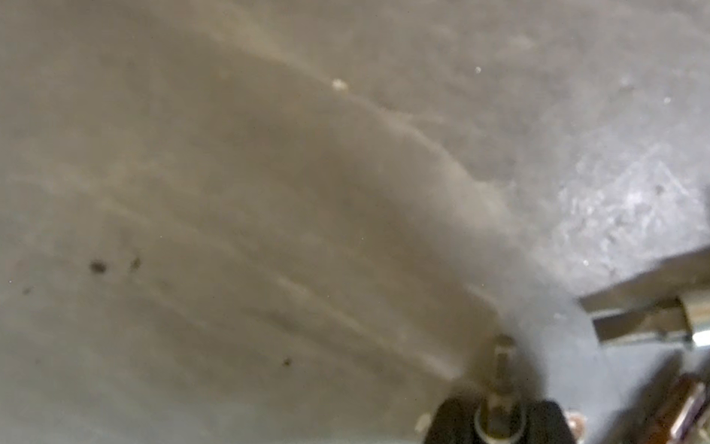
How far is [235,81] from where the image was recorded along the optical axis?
7.5 cm

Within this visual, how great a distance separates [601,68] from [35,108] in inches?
3.10

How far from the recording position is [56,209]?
0.287 feet

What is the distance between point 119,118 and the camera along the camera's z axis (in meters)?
0.080

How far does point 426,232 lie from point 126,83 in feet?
0.152

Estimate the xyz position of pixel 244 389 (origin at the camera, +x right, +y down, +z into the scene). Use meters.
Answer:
(-0.017, 0.026, 0.101)

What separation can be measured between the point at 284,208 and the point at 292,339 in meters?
0.024

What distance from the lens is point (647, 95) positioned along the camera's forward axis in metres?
0.067

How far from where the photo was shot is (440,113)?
0.073m

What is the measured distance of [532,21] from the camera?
65 mm

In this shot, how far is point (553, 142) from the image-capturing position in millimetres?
73

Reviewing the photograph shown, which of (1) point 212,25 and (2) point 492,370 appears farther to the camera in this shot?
(2) point 492,370

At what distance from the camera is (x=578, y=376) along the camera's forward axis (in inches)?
3.69

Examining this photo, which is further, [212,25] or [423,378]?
[423,378]

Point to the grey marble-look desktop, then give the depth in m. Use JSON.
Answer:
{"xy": [154, 18], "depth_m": 0.072}

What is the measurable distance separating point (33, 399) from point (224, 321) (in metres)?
0.035

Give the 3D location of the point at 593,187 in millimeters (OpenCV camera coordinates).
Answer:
(38, -5, 75)
